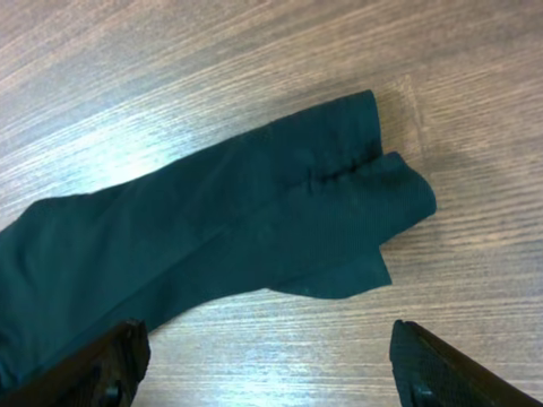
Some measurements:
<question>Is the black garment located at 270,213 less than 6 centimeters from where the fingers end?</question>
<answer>Nope</answer>
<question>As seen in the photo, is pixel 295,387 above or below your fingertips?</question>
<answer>Below</answer>
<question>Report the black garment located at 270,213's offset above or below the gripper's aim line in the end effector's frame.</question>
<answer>Down: 2.8 centimeters</answer>
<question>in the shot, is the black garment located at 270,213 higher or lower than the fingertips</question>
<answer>Higher</answer>
